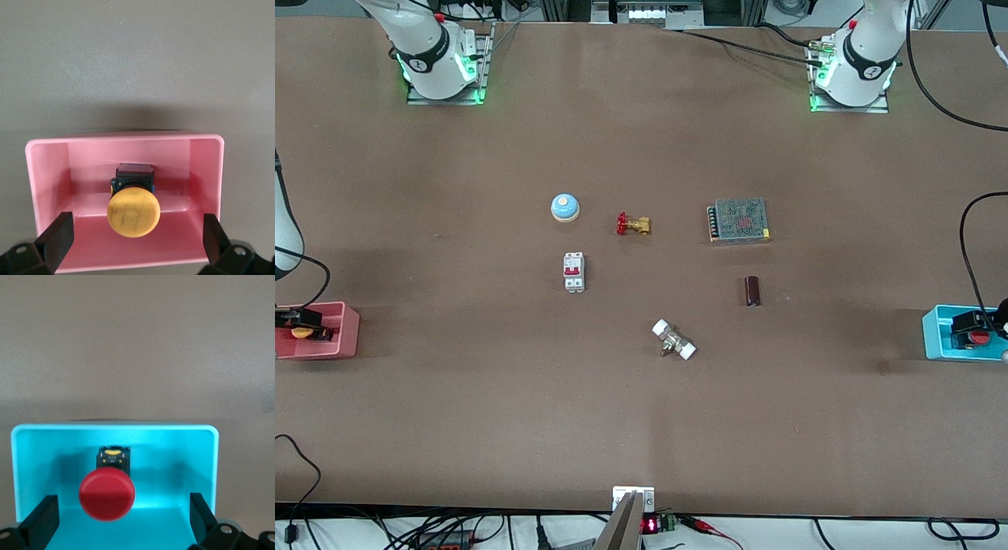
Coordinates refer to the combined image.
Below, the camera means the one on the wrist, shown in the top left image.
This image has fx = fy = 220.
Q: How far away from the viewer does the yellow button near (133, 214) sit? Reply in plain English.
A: The range from the camera to the yellow button near (133, 214) is 16.1cm.
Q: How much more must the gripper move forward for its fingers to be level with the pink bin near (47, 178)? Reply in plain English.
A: Projected onto the approach axis, the distance from the fingertips to the pink bin near (47, 178) comes to 2.0cm.
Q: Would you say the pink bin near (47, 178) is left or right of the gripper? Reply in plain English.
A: The lateral correction needed for the pink bin near (47, 178) is to the left.
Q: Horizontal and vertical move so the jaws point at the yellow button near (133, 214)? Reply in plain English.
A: Pointing the fingers straight at the yellow button near (133, 214) calls for a shift of 0.5cm to the left and 0.5cm up.
